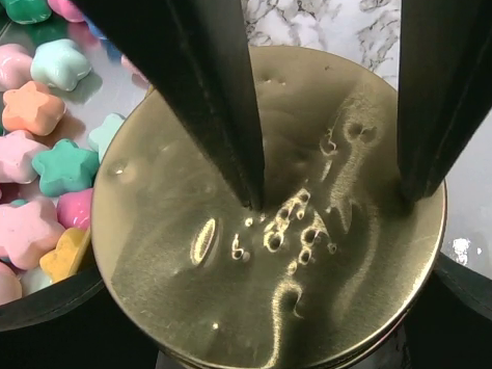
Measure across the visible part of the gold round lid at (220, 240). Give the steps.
True span ≈ 6.6 cm
Endpoints: (109, 289), (395, 166)
Span in the image = √((395 - 109)² + (289 - 166)²) = 311 px
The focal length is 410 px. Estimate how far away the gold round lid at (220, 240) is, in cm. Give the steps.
Distance from the camera = focal length × true span / span in the image = 410 × 6.6 / 311 = 8.7 cm
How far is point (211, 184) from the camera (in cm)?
9.1
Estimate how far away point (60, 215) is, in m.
0.146
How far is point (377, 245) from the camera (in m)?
0.085
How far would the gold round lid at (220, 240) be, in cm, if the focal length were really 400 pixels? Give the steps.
Distance from the camera = focal length × true span / span in the image = 400 × 6.6 / 311 = 8.5 cm
